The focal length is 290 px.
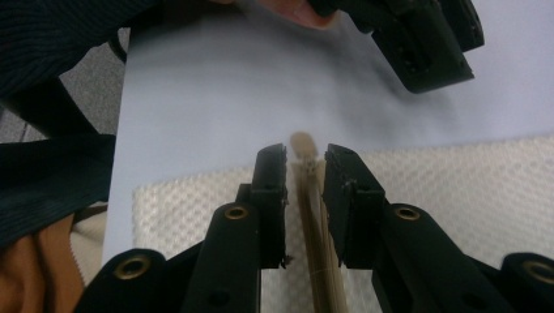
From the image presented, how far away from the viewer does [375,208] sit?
0.226 ft

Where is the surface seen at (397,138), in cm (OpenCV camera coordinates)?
(6.1, -0.9, 14.3)

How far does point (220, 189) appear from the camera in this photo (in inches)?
5.05

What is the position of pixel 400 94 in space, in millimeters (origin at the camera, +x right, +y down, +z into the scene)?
(67, -33, 153)

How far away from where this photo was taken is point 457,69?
0.114 meters

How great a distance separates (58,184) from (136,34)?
163 mm

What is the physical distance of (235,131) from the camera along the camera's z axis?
149 millimetres

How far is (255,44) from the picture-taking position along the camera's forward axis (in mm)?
172

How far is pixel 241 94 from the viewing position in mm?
158

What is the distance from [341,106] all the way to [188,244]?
0.102m

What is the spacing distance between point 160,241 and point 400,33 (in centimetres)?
13.3

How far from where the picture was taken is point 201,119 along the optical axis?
15.3 cm

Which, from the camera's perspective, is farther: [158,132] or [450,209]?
[158,132]

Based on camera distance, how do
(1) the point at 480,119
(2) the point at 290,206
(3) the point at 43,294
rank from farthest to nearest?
(3) the point at 43,294, (1) the point at 480,119, (2) the point at 290,206

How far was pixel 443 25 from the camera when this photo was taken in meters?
0.107

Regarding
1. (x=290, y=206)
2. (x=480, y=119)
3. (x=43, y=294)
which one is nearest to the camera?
(x=290, y=206)

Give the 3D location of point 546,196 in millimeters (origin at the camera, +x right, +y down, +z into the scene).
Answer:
(116, 17, 121)

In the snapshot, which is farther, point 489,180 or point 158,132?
point 158,132

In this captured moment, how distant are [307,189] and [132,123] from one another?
0.103 metres

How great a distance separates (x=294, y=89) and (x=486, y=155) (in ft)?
0.325

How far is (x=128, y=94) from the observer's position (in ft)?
0.533

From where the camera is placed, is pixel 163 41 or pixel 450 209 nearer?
pixel 450 209

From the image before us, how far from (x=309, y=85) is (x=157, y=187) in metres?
0.095
